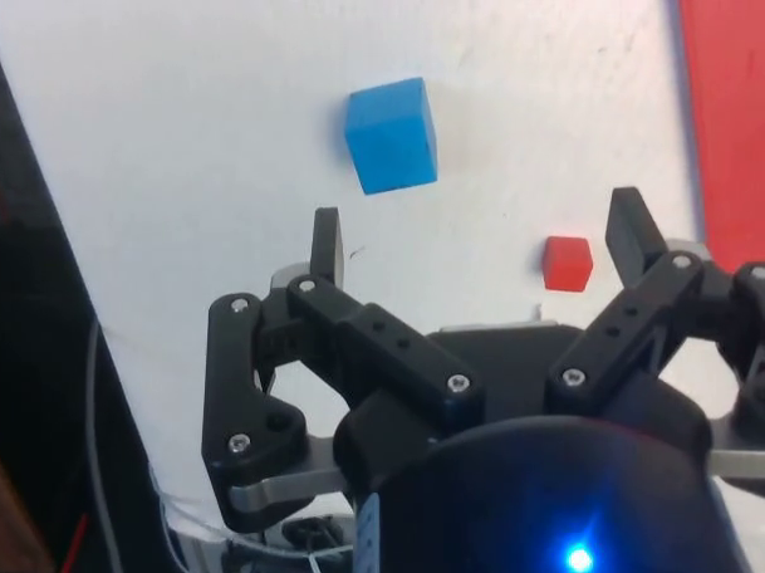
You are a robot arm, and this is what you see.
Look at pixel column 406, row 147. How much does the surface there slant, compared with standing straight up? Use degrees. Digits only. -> 87
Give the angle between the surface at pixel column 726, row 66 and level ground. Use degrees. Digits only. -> 1
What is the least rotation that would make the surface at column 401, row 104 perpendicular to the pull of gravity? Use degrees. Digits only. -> 90
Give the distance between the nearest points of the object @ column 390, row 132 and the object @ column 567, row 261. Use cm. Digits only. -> 12.1
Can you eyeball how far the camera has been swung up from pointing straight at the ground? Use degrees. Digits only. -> 40
